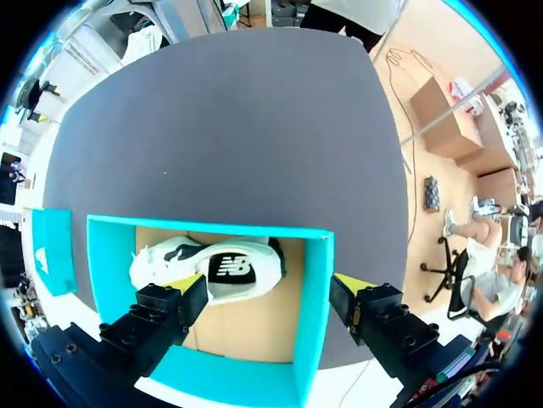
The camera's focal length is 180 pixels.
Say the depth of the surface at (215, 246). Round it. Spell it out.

twenty-two centimetres

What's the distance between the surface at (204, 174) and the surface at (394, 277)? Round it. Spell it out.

forty-four centimetres

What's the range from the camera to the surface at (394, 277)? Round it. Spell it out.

twenty-nine centimetres

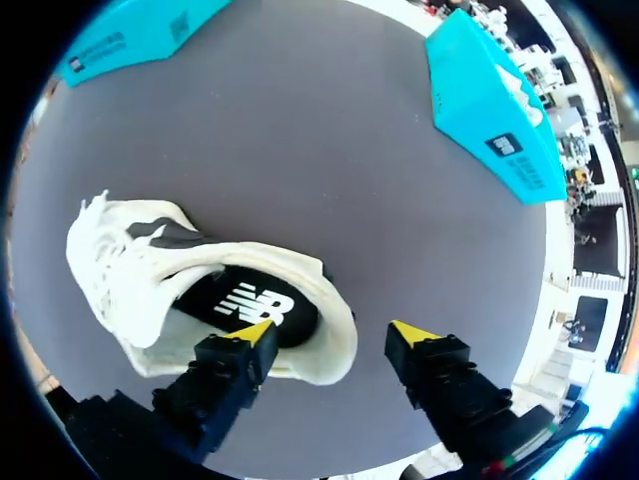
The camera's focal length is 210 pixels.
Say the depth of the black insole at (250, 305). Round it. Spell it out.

fifteen centimetres

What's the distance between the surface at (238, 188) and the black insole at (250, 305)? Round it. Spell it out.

eleven centimetres

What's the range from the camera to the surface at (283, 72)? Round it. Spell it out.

nineteen centimetres

